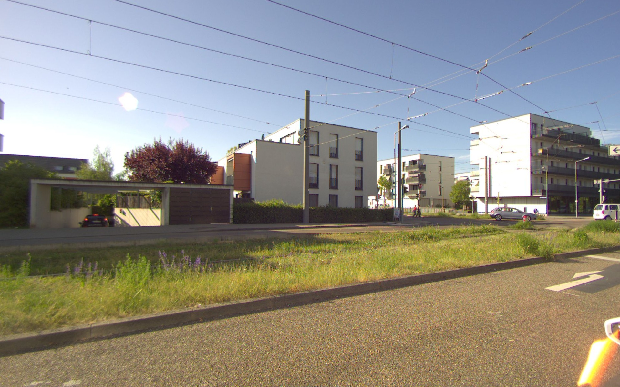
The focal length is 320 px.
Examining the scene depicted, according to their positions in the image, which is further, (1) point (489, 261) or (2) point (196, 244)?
(2) point (196, 244)

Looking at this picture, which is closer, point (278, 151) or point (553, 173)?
point (278, 151)

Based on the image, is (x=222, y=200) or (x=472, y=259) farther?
(x=222, y=200)

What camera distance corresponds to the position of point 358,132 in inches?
1296

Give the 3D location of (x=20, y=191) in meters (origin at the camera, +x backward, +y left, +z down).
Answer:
(-17.54, 16.13, -0.26)

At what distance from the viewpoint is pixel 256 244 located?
34.1 ft

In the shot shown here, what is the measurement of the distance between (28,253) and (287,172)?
2094cm

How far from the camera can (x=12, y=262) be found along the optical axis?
285 inches

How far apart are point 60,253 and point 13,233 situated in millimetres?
8490

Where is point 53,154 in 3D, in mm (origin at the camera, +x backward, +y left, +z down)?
(-60747, 49431, -7595)

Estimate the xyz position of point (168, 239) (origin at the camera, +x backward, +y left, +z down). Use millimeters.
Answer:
(-11386, 5157, 1500)

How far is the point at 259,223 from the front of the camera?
20.7m

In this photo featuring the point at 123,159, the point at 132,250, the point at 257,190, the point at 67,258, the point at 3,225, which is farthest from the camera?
the point at 123,159

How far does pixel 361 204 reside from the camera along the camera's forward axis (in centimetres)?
2851

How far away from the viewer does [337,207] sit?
2662cm

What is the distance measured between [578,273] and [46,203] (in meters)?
25.2

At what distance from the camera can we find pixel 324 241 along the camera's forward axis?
36.9 ft

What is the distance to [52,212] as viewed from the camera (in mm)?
20718

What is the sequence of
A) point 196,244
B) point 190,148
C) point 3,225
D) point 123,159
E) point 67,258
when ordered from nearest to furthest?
point 67,258
point 196,244
point 3,225
point 190,148
point 123,159

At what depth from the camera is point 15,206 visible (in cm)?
1736

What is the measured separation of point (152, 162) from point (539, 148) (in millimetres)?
56339

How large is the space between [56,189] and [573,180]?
252ft

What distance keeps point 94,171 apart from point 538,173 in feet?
239
